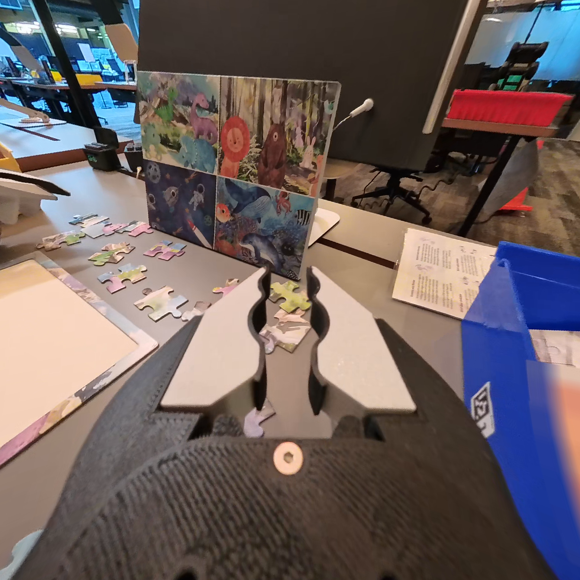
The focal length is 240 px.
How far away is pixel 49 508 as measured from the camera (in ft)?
0.52

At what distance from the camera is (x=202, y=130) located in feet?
1.08

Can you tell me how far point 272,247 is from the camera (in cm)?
34.0

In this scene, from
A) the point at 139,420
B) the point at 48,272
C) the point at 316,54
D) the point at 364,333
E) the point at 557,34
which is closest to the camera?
the point at 139,420

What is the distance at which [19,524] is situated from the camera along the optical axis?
0.502ft

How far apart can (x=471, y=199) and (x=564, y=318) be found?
2885 millimetres

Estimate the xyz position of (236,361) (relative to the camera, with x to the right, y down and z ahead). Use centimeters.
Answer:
(-1.7, 2.2, 7.6)

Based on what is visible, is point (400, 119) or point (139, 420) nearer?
point (139, 420)

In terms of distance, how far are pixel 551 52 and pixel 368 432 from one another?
6951 mm

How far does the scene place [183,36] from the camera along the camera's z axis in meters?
0.34

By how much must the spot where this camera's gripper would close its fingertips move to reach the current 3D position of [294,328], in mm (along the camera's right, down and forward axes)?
(5, 58, 125)

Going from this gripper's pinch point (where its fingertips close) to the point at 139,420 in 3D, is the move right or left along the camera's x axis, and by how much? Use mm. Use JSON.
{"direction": "left", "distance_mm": 37}

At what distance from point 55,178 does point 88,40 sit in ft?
22.87

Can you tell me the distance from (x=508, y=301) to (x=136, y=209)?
591 mm

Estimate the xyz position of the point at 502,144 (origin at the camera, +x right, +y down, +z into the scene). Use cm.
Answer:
(104.2, -71.5, 119.4)

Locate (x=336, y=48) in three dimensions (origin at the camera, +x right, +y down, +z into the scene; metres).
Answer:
(0.051, -0.262, 0.264)

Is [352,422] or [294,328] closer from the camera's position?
[352,422]

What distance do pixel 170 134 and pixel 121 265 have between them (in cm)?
20.3

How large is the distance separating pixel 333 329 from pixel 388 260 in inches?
13.21

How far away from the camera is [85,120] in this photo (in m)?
1.33

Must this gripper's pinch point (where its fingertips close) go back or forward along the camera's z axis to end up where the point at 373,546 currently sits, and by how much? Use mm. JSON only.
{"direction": "back", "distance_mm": 113}

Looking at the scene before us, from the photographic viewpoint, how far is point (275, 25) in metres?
0.28

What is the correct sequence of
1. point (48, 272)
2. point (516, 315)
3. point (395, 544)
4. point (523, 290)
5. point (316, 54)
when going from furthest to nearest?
point (48, 272) → point (316, 54) → point (523, 290) → point (516, 315) → point (395, 544)

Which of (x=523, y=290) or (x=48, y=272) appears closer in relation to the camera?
(x=523, y=290)

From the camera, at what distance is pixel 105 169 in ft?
2.15

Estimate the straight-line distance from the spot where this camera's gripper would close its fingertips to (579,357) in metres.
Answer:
0.28

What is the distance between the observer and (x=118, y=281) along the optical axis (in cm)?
32.8
